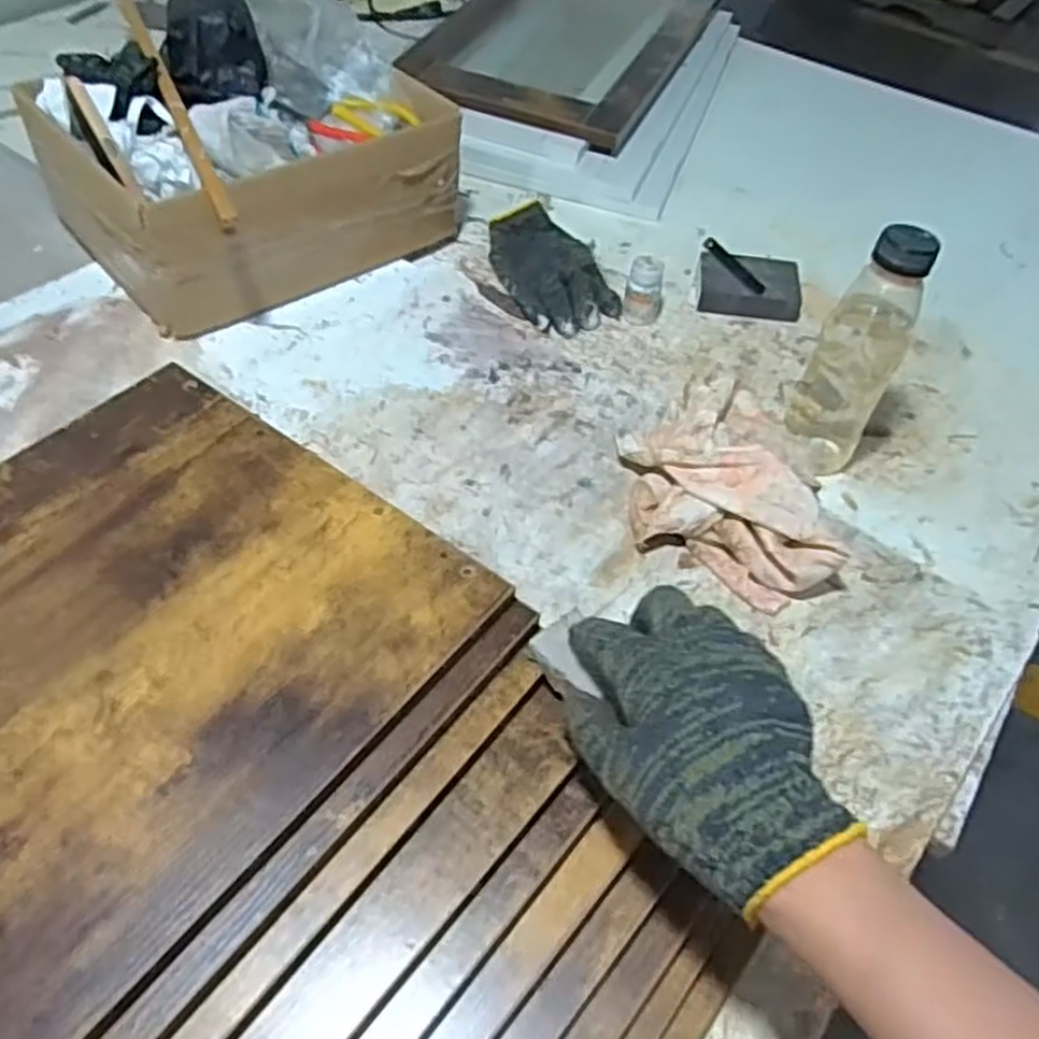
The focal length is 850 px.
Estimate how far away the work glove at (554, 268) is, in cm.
84.7
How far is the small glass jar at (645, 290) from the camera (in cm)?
79.1
